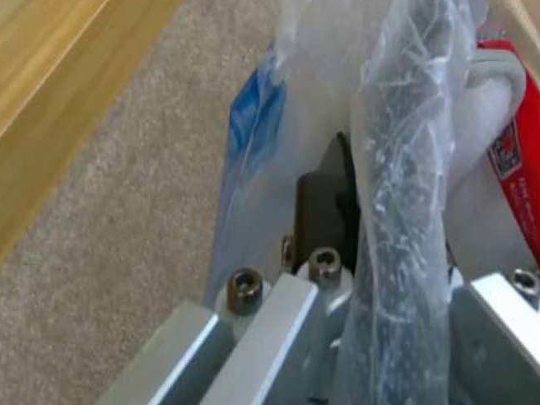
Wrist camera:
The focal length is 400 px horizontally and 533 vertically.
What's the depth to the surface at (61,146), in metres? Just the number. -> 0.416
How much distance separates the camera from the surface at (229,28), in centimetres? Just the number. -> 51.2
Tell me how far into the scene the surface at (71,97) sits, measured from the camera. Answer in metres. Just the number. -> 0.405
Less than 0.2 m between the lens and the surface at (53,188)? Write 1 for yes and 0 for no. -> 0
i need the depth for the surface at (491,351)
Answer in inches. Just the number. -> 3.1
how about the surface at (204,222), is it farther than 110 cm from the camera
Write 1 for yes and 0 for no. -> 0
